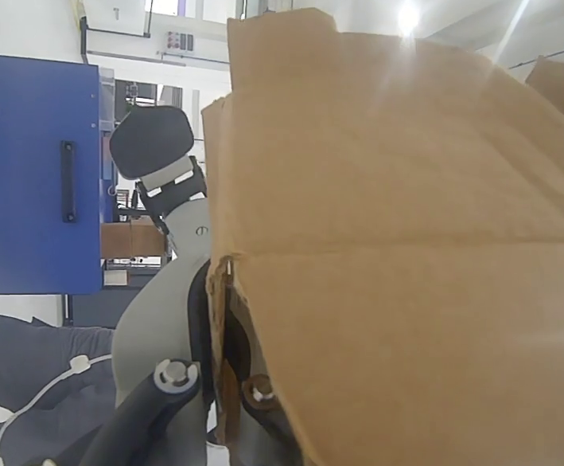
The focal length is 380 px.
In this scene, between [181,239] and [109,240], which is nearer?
[181,239]

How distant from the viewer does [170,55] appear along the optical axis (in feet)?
21.48

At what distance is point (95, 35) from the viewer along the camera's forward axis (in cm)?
606.4

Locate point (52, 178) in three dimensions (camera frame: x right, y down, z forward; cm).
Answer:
(-39.4, -9.8, 62.7)

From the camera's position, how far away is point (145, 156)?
10.16 inches

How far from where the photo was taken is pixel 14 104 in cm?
60.2

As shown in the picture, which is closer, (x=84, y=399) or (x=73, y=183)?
(x=73, y=183)

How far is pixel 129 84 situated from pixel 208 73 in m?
1.67

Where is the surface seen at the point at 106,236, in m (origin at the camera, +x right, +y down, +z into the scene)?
(-0.409, 0.005, 0.854)

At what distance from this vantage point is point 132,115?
252 mm

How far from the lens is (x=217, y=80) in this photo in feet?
22.61

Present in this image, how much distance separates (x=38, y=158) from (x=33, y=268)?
19.0cm

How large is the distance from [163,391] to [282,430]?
0.086 feet

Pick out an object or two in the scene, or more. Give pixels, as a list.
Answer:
- carton (445,271)

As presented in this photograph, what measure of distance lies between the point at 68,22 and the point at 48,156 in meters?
5.63

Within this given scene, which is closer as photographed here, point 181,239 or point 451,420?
point 451,420

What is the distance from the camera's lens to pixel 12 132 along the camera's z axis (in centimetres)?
59.8

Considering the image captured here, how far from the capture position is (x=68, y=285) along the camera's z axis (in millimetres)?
643
